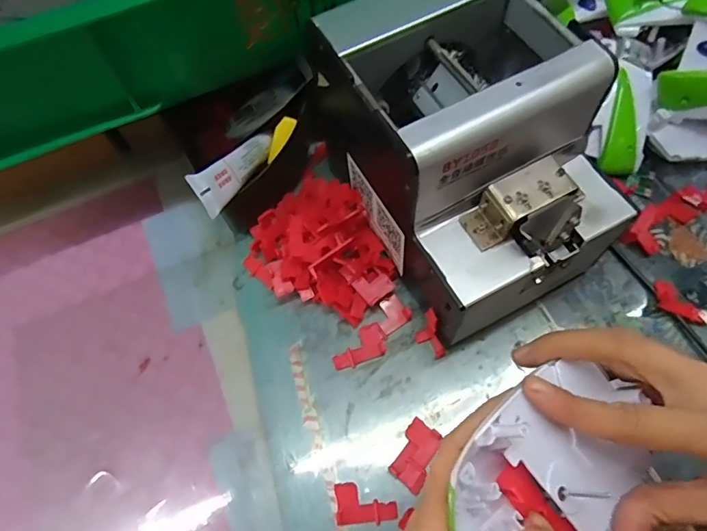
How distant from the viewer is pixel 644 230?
0.357 meters

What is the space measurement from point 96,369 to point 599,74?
14.53 inches

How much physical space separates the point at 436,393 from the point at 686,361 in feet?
0.510

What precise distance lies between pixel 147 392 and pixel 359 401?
0.148m

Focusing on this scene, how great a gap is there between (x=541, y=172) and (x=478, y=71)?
107 mm

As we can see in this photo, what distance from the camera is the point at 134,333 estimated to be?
0.355 metres

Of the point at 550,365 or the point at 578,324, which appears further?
the point at 578,324

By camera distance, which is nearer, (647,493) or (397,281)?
(647,493)

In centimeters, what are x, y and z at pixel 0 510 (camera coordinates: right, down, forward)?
(-22.6, 15.7, 30.8)

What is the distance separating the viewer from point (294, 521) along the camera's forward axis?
29.4 centimetres

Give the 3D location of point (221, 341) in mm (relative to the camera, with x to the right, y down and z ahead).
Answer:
(-95, 55, 347)

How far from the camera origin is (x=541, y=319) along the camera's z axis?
34.2cm

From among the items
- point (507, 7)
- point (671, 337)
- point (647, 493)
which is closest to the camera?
point (647, 493)

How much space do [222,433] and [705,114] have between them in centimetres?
42.2

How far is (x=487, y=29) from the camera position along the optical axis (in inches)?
12.03

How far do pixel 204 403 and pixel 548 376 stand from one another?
22.4 centimetres

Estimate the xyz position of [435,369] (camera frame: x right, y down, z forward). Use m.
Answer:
(0.056, 0.071, 0.330)

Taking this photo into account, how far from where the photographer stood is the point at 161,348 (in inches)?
13.80

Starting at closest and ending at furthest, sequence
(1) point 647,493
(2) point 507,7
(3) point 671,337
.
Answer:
(1) point 647,493, (2) point 507,7, (3) point 671,337

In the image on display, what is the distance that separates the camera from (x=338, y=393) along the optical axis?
0.327m

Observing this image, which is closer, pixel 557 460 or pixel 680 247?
pixel 557 460

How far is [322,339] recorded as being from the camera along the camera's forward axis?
343mm

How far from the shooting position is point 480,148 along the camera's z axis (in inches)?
9.68
